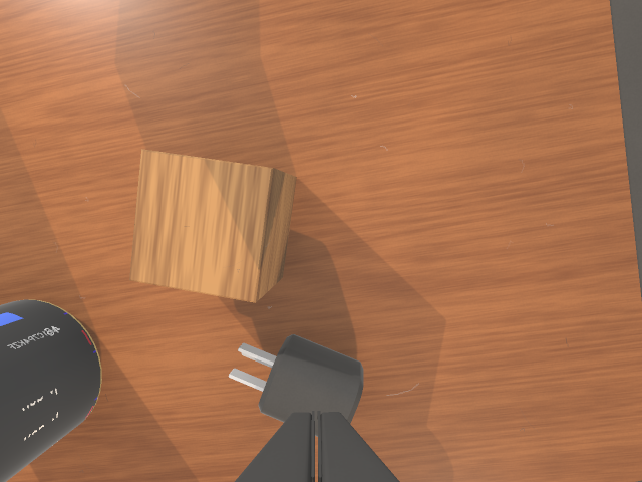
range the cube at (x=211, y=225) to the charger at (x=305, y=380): 73 millimeters
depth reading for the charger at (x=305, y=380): 156 millimeters
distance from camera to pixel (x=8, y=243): 200 millimeters
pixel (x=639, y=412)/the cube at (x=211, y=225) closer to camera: the cube at (x=211, y=225)
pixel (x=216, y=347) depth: 194 millimeters
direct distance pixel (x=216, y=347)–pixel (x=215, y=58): 140 millimeters
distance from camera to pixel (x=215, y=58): 179 millimeters
